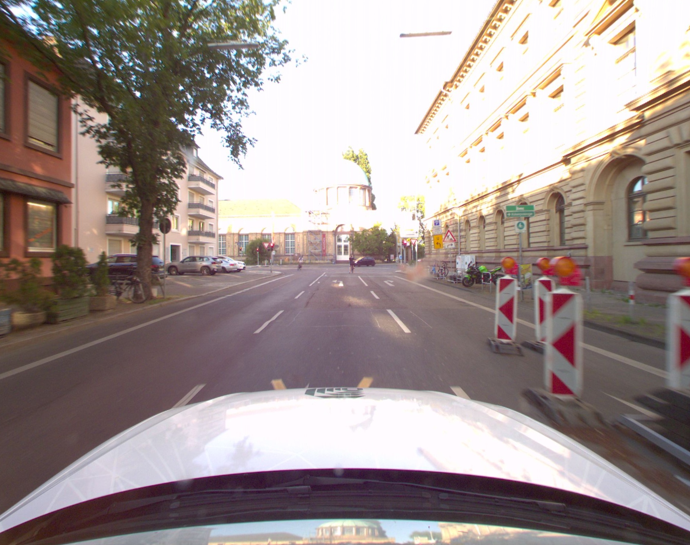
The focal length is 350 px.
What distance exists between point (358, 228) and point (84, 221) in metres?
55.0

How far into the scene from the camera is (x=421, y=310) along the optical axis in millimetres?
10251

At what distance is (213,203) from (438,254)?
26140mm

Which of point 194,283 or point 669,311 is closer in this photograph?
point 669,311

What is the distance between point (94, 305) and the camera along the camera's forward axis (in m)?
9.53

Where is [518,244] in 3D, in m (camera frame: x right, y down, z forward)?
(9.96, -1.67, 20.95)

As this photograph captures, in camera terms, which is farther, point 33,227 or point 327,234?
point 327,234

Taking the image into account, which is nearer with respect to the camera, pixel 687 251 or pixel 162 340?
pixel 162 340

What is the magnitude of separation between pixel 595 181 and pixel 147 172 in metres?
16.5

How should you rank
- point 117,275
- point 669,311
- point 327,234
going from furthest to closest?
point 327,234, point 117,275, point 669,311

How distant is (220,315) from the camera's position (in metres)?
9.70

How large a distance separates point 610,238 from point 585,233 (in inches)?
32.4

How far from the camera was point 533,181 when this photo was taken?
1902 cm

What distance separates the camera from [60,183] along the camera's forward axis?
1229 cm

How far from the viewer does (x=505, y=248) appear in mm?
23765

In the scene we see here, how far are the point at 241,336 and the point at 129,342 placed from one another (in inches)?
85.5

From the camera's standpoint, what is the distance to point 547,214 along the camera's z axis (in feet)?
58.7

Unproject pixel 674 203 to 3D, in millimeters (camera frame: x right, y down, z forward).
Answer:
(8695, -1817, 9716)

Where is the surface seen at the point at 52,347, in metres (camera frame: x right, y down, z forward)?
(-5.76, 1.45, 6.78)

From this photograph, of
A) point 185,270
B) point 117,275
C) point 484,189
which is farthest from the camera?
point 185,270

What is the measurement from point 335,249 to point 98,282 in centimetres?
6223

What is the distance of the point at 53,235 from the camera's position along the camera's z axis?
12257 mm

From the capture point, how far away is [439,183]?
3707cm
